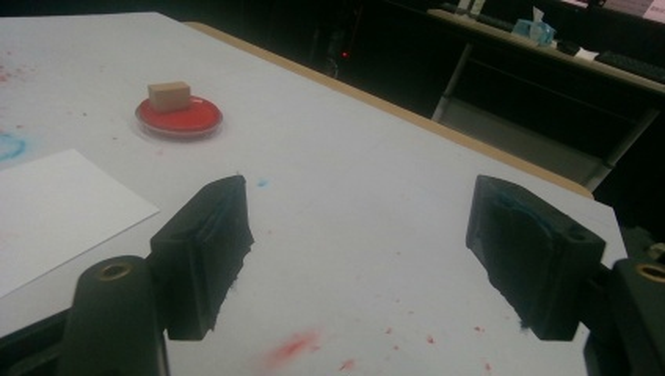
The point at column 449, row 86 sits 162.0 centimetres from the camera.
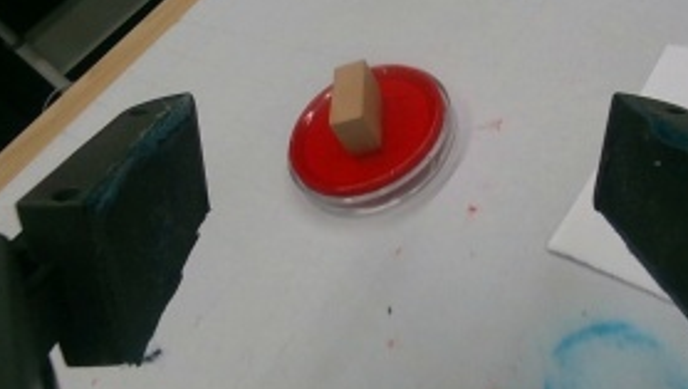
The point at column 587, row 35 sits 23.7 centimetres from the camera.
